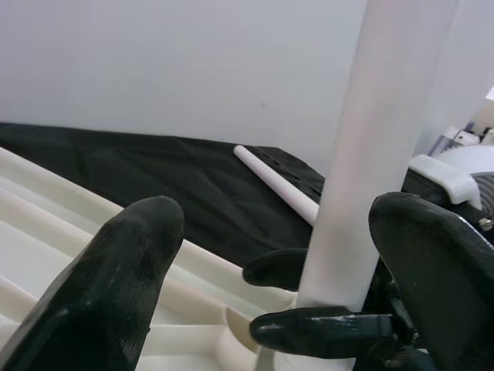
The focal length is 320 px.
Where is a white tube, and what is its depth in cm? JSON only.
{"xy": [404, 38], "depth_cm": 11.4}
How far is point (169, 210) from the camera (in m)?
0.09
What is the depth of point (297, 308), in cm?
14.6
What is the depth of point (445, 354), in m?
0.07
